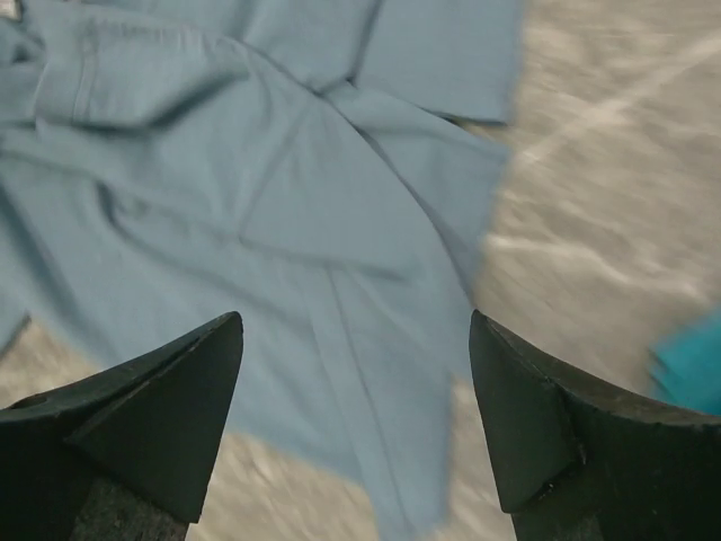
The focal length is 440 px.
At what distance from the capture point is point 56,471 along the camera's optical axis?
0.062 meters

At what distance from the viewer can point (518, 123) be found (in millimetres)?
281

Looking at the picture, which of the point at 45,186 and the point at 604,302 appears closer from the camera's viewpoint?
the point at 604,302

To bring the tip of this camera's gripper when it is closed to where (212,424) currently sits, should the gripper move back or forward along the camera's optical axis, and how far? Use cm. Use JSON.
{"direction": "back", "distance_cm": 2.9}

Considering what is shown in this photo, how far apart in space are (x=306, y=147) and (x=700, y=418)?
0.899ft

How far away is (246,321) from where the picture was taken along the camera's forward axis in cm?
32.0

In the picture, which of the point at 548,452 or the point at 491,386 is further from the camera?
the point at 491,386

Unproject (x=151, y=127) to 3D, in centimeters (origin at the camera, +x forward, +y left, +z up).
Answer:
(31.2, 15.5, 9.9)

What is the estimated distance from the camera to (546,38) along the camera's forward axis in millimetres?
273

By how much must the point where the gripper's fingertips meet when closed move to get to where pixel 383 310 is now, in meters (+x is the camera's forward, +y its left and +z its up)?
(0.157, -0.015, -0.011)

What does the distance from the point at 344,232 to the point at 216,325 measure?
0.593 ft

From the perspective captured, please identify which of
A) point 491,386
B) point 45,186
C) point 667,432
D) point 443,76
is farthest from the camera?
point 45,186

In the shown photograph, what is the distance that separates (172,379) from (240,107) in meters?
0.250

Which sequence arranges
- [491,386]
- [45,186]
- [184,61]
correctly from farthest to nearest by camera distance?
[45,186], [184,61], [491,386]

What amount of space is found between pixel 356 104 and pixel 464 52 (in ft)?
0.249

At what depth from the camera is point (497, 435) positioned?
114mm

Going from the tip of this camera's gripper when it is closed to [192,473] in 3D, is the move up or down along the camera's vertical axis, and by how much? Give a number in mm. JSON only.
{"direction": "down", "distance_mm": 32}

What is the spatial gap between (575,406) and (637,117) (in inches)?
10.43

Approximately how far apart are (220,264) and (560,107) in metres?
0.251

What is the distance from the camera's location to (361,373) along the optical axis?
0.314 m

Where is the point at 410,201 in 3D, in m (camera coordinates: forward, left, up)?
(0.295, -0.027, 0.044)

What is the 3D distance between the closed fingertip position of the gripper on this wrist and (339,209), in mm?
164

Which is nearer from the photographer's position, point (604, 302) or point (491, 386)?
point (491, 386)

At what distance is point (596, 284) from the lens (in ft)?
0.939

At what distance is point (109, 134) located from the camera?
1.038 feet

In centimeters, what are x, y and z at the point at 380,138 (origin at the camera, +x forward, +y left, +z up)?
(29.3, -0.7, 8.6)

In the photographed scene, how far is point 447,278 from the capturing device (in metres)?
0.298
